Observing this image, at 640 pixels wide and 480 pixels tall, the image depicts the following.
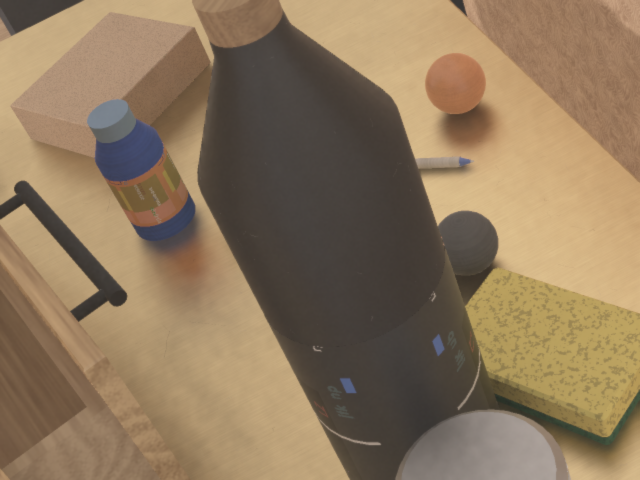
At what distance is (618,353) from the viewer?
2.014ft

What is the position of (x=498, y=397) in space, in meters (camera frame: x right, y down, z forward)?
(0.098, 0.087, 0.642)

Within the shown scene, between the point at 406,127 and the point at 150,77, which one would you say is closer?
the point at 406,127

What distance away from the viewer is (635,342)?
2.019 ft

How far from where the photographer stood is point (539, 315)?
64.8 centimetres

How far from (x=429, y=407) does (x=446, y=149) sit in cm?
30.8

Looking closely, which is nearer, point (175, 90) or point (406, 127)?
point (406, 127)

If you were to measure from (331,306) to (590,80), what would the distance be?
636mm

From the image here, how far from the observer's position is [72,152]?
94.7cm

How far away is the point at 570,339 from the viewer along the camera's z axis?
0.630 m

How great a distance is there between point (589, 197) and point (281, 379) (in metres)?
0.225

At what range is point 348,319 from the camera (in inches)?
19.19

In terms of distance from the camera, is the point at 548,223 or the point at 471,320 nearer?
the point at 471,320

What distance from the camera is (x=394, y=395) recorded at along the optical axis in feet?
1.719

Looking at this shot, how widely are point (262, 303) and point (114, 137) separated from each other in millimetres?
311

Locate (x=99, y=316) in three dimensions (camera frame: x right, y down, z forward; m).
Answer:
(-0.151, 0.052, 0.798)

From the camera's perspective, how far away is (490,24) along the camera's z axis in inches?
48.99

